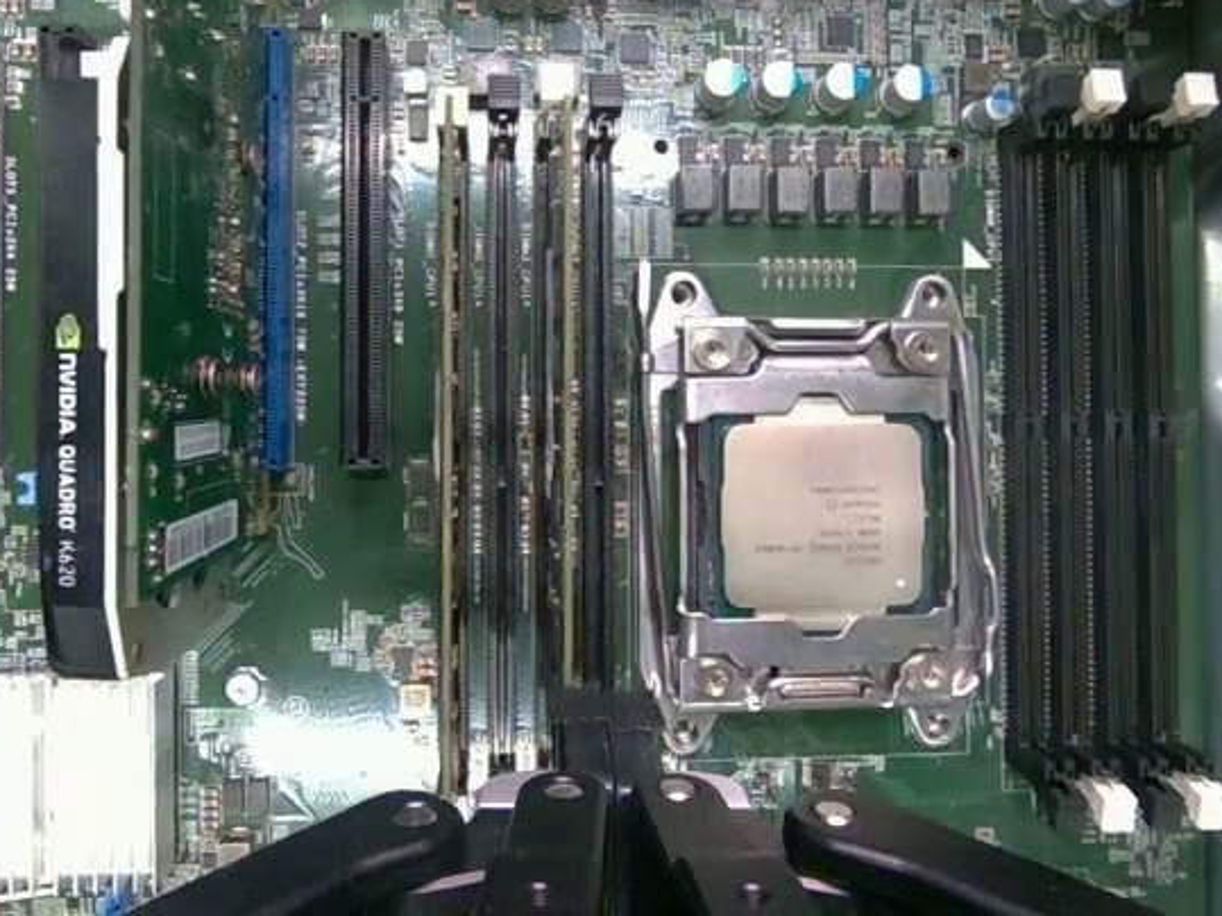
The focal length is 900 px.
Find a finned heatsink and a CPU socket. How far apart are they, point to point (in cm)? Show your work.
Finned heatsink: at (41, 783), depth ~ 17.5 cm
CPU socket: at (819, 495), depth ~ 18.8 cm
Gap in the image plane ~ 16.6 cm
Depth gap = 18.8 - 17.5 = 1.3 cm
Total distance = sqrt(gap in the image plane**2 + depth gap**2) = sqrt(16.6**2 + 1.3**2) = 16.7 cm
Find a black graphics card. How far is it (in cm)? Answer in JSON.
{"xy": [80, 418], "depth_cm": 11.9}
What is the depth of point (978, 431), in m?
0.197
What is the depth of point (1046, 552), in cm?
19.8
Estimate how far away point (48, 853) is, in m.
0.176
